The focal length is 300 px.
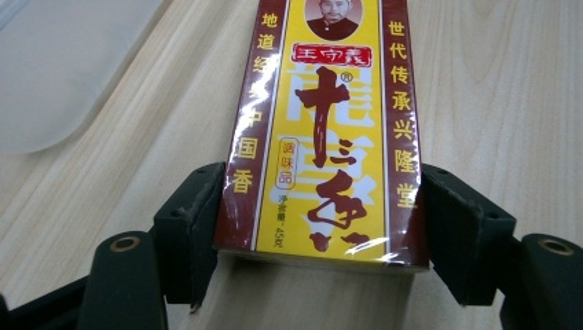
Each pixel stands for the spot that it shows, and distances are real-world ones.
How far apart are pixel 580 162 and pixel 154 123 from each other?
17.3 cm

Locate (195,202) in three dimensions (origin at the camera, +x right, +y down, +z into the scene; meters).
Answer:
(-0.023, 0.009, 0.071)

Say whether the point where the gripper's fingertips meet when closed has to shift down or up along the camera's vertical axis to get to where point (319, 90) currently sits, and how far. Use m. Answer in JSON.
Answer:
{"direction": "up", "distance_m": 0.031}

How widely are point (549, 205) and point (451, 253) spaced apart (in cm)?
6.8

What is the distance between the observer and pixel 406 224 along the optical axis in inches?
3.06

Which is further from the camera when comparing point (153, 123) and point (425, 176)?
point (153, 123)

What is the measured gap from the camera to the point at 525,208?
0.111m

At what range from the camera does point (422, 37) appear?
143 mm

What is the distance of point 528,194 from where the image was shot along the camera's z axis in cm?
11.3

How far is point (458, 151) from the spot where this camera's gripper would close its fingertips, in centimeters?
5.9

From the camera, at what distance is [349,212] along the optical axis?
79 millimetres

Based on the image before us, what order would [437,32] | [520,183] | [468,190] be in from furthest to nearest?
[437,32] > [520,183] > [468,190]

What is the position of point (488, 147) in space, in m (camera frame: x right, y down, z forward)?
(0.080, -0.007, 0.120)

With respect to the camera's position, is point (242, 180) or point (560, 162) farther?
point (560, 162)

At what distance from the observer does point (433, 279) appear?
10.1 cm

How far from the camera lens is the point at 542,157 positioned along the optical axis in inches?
4.67

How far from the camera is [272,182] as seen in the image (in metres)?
0.083

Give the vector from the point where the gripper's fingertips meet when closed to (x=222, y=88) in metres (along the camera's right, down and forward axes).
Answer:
(-0.040, -0.041, 0.018)

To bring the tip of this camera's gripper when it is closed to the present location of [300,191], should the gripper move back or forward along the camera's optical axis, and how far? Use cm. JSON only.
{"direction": "back", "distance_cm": 3.2}

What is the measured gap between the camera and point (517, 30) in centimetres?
14.5

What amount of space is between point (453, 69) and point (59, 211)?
173mm

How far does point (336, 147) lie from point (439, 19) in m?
0.110

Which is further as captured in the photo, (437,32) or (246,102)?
(437,32)

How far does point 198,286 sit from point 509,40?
17.1 cm

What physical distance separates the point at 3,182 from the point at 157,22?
0.095m

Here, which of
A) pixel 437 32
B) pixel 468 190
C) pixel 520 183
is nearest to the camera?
pixel 468 190

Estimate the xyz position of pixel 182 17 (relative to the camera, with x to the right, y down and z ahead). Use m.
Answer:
(-0.055, -0.074, 0.148)
